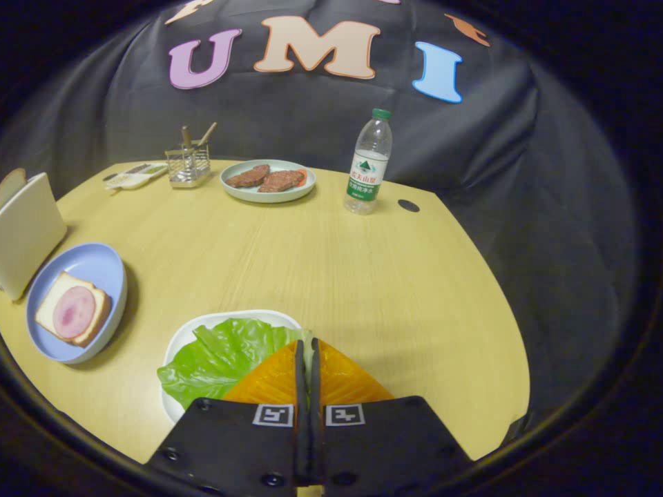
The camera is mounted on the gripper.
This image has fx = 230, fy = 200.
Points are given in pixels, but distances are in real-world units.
Let me check the distance from the point at (495, 309) to the point at (361, 274). Tell me briefly.
~9.7 in
Next, the distance between the point at (190, 175) and the point at (213, 217). Tell me briefly.
I get 6.5 in.
In terms of distance to the camera, which is greater: the point at (497, 208) or the point at (495, 309)? Tell me briefly.
Farther: the point at (497, 208)
Seen from the camera, which is farther off, the point at (310, 117) or the point at (361, 274)? Tell me briefly.
The point at (310, 117).
